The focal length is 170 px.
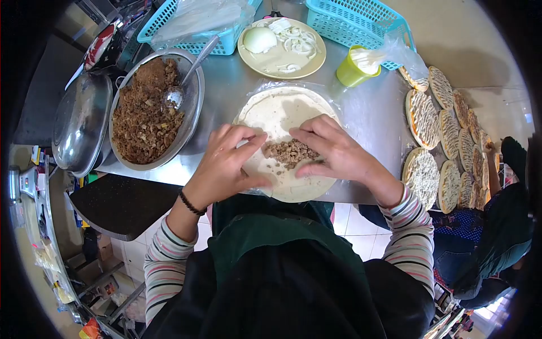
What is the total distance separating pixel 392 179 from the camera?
9.73 inches

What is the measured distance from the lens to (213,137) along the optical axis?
235 mm

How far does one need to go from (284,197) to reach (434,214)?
671 millimetres

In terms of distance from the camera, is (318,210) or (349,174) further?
(318,210)

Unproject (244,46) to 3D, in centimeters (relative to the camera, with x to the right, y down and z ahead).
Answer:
(-6.4, -28.2, 29.5)

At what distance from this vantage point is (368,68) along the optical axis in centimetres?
24.9

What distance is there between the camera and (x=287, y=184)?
11.17 inches

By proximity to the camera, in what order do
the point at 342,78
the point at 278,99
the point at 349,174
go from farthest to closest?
the point at 342,78, the point at 278,99, the point at 349,174

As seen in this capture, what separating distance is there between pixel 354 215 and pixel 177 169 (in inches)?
44.22

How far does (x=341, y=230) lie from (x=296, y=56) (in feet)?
3.697

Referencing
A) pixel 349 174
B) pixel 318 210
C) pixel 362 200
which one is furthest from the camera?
pixel 318 210

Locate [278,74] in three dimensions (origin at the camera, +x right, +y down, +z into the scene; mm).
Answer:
(9, -209, 313)

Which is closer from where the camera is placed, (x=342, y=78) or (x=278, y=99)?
(x=278, y=99)

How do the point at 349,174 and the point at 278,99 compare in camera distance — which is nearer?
the point at 349,174

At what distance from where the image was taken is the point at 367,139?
41.0 cm

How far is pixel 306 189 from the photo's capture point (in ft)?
0.945

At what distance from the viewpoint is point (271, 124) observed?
10.74 inches

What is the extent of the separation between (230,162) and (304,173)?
0.114 m

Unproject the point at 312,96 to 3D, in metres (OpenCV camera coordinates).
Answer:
(0.067, -0.141, 0.276)

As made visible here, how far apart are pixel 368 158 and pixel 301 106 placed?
14.1cm

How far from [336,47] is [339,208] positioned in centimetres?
99.3

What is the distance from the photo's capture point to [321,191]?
29.4 centimetres

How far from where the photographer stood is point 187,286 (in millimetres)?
174
